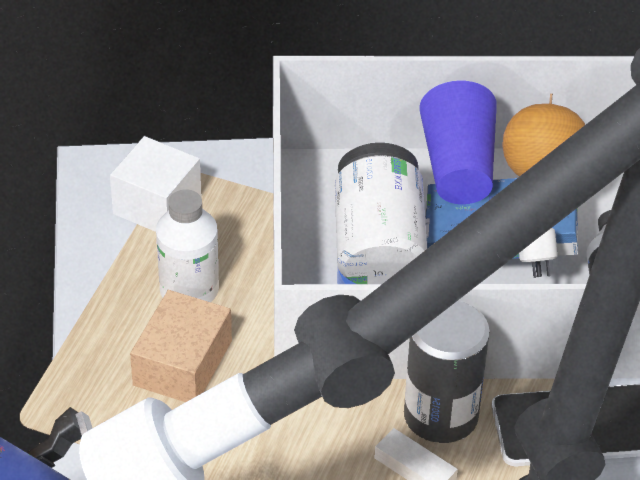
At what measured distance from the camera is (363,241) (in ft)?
5.60

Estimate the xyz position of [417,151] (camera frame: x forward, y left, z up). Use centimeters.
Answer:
(193.2, -9.7, 8.8)

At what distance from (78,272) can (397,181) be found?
31.7 centimetres

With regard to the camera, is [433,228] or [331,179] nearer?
[433,228]

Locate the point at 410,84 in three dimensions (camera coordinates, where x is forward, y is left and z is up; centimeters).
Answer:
(187.2, -8.7, 15.0)

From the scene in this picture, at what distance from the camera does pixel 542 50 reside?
10.123 feet

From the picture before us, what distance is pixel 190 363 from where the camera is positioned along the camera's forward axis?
66.24 inches

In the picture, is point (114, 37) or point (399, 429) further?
point (114, 37)

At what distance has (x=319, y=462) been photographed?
166.9 centimetres

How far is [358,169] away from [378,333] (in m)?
0.45

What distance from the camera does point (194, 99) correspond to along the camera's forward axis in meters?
2.99

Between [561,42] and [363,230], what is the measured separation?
146.5cm

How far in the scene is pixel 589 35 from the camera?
3.11 meters

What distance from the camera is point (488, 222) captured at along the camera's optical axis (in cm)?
129.7

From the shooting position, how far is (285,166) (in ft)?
6.28

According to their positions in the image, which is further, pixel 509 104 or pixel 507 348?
pixel 509 104

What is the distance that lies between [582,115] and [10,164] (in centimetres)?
121.6
